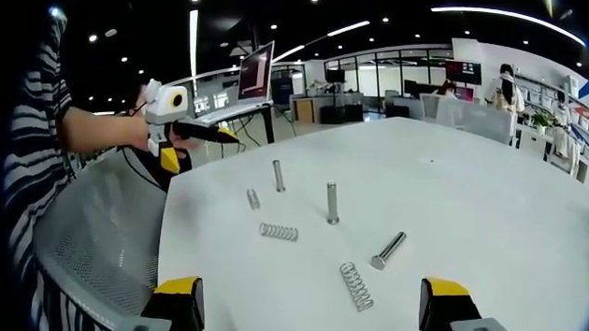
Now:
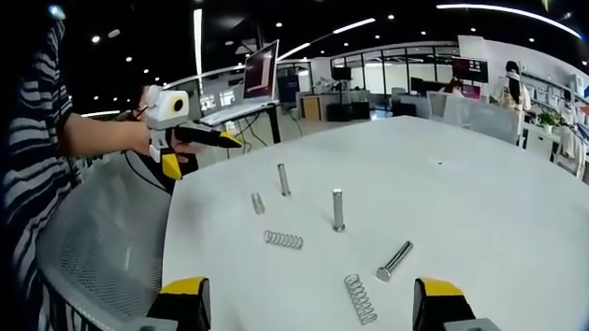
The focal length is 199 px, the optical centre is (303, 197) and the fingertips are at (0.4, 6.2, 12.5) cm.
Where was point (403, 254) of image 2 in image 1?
[396, 243]
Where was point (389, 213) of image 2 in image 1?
[382, 207]
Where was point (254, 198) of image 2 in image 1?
[250, 194]
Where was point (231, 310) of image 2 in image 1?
[225, 304]
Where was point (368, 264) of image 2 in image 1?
[363, 253]
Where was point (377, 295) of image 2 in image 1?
[372, 283]
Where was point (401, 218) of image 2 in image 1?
[394, 212]
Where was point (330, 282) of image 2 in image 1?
[325, 273]
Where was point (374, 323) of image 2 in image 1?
[370, 310]
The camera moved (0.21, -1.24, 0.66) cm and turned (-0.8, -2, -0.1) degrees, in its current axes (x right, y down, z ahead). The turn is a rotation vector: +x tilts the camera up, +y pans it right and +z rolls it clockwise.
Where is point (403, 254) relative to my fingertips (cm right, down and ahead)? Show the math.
Match in image 1: (396, 243)
Lens distortion: too large to triangulate
Depth: about 19.3 cm
Right of the camera: about 10.9 cm
Down from the camera: about 6.3 cm
Offset = (right, down, depth) - fingertips = (10.9, 6.3, 19.3) - (0.4, 6.2, 12.5) = (10.5, 0.1, 6.8) cm
If I closed now, would that point be between the fingertips? no
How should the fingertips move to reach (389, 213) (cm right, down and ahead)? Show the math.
Match in image 1: (382, 207)
Lens distortion: small
With the camera's turn undone = (382, 207) rotated by (0.8, 2, 0.1) degrees = (390, 204)
Shift in y = 204 - 213 = -9 px, too small to triangulate
Depth: about 26.8 cm
Right of the camera: about 12.3 cm
Down from the camera: about 2.4 cm
Offset = (right, down, depth) - fingertips = (12.3, 2.4, 26.8) - (0.4, 6.2, 12.5) = (11.9, -3.8, 14.3) cm
If I closed now, would that point be between the fingertips? no
